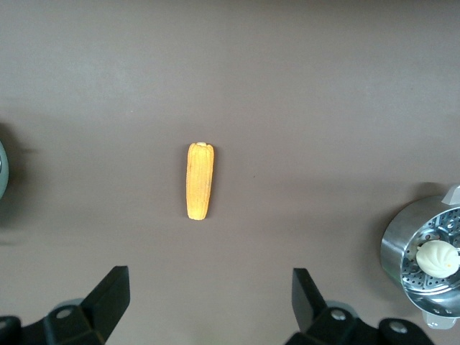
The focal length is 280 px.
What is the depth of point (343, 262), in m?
0.622
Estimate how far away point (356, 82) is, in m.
0.549
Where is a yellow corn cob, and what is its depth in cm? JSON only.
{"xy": [200, 159], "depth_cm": 52.6}
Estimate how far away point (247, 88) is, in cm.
54.9
